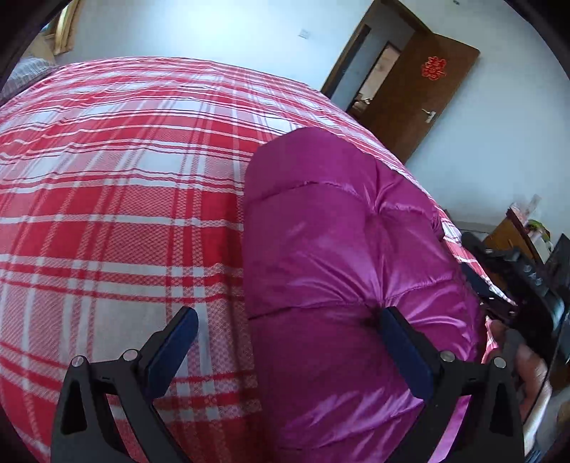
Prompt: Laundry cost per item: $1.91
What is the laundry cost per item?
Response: The laundry cost per item is $1.91.

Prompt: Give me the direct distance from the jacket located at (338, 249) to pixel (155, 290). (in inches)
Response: They're about 4.2in apart.

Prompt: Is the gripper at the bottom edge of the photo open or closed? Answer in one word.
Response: Open

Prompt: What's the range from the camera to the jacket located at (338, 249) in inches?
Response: Approximately 4.4in.

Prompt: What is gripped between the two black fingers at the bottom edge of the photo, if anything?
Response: Nothing is gripped

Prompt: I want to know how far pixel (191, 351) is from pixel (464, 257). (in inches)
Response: Best guess: 18.8in.

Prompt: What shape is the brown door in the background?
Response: The brown door is rectangular.

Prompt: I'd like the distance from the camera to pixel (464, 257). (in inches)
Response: Somewhere near 13.4in.

